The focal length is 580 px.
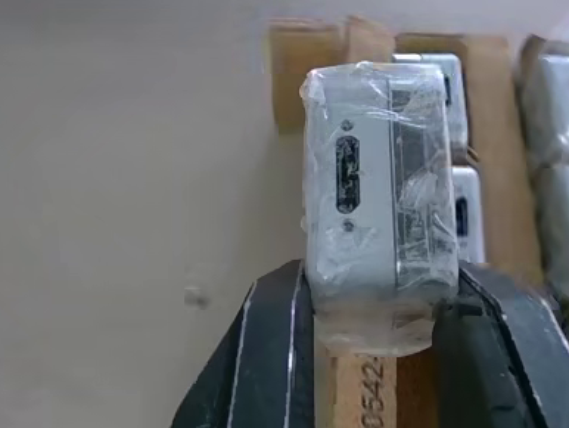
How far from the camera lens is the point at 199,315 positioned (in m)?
0.197

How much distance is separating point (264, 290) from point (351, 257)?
0.046 ft

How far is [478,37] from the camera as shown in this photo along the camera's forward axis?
21.2 cm

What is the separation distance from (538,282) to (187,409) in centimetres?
12.7

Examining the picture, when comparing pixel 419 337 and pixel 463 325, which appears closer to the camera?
pixel 463 325

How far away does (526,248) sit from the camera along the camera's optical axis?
0.168 meters

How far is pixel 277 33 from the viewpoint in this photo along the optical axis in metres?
0.200

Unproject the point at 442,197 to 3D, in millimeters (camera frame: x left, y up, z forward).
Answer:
(-25, 3, 91)

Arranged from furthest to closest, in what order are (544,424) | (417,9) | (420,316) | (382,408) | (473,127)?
(417,9)
(473,127)
(382,408)
(420,316)
(544,424)

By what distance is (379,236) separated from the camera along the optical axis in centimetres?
8.9

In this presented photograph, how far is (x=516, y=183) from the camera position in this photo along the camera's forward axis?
17.9cm

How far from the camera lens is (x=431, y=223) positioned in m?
0.089

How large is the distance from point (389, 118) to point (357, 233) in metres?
0.021

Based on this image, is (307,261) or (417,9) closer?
(307,261)

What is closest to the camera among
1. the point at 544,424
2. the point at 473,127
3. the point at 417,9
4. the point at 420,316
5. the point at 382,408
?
the point at 544,424

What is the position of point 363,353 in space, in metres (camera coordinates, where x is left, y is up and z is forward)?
(-0.015, -0.026, 0.108)

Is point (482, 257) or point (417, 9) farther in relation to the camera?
point (417, 9)

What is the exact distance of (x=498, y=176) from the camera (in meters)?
0.182

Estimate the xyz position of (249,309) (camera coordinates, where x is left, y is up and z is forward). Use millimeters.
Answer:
(5, -13, 82)

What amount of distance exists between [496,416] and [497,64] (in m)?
0.172

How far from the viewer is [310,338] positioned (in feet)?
0.255

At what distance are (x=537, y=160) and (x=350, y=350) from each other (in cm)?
10.5

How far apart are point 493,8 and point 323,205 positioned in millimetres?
224
